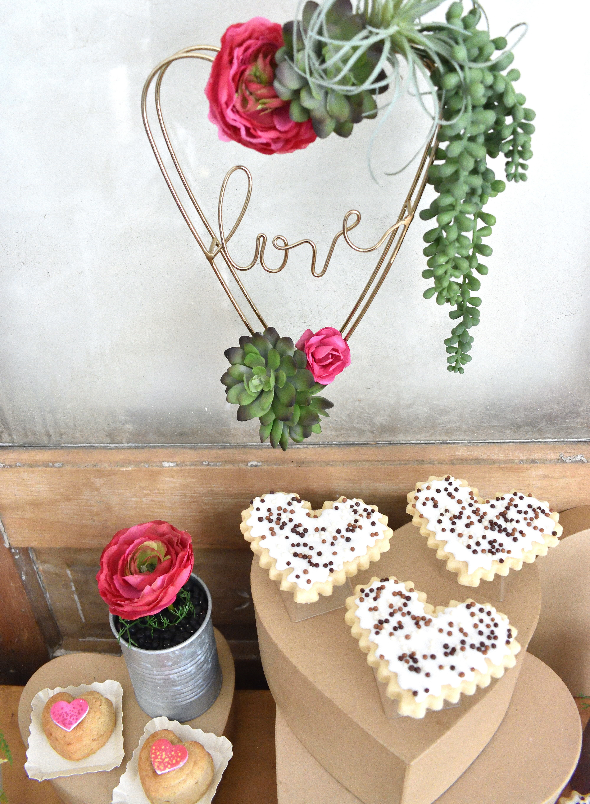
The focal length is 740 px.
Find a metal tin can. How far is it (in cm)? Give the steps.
Position in the image: (176, 672)
Opposite edges: (144, 711), (211, 606)
Size in pixels = √((211 - 144)² + (711 - 606)²) = 125 px
Physical size ≈ 8.3 cm
Distance = focal length · physical size / size in pixels = 740 · 8.3 / 125 = 49.1 cm
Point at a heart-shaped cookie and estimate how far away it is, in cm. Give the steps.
Position in the image: (428, 644)
Opposite edges: (346, 617), (511, 666)
Size in pixels = √((511 - 346)² + (666 - 617)²) = 172 px
Physical size ≈ 9.3 cm
Distance = focal length · physical size / size in pixels = 740 · 9.3 / 172 = 40.0 cm
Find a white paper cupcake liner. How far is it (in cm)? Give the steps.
Position in the image: (51, 758)
Opposite edges: (26, 772), (122, 700)
Size in pixels = √((122 - 26)² + (772 - 700)²) = 120 px
Physical size ≈ 8.1 cm
Distance = focal length · physical size / size in pixels = 740 · 8.1 / 120 = 50.0 cm
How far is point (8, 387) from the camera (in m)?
0.52
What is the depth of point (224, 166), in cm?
43.1
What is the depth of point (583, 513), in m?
0.52
